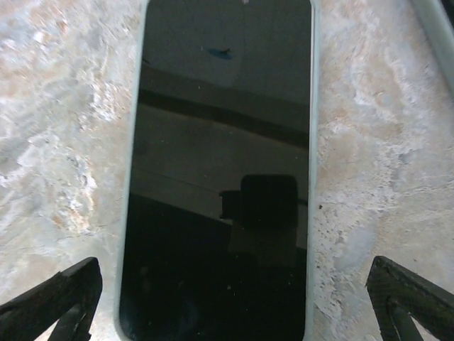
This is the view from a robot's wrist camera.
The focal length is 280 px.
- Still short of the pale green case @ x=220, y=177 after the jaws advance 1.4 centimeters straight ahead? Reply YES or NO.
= YES
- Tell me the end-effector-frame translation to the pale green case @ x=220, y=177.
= left 0.6 centimeters, then up 2.3 centimeters, then forward 2.5 centimeters
